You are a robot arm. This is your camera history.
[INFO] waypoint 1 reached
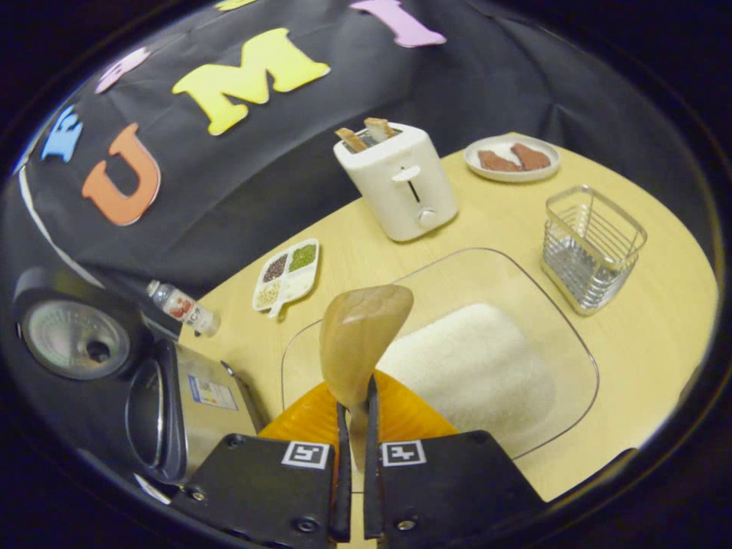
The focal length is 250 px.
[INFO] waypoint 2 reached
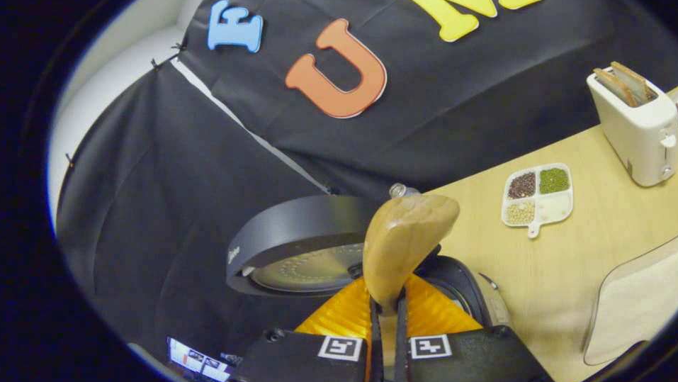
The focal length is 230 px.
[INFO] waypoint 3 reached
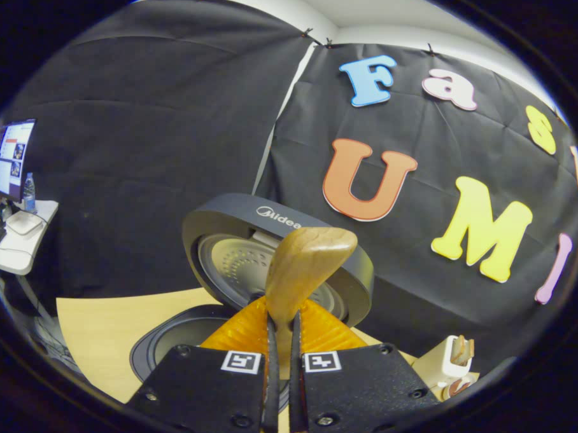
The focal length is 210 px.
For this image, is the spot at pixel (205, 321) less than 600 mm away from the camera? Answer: Yes
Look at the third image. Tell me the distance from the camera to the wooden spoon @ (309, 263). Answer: ~86 mm
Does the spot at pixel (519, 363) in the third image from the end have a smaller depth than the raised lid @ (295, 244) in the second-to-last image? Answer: No
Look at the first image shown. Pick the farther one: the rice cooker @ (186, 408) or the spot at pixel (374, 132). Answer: The spot at pixel (374, 132)
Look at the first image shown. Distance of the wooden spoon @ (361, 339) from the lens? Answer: ~87 mm
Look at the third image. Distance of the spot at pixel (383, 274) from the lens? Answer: ~617 mm
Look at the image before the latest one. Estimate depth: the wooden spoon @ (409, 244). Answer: ~84 mm
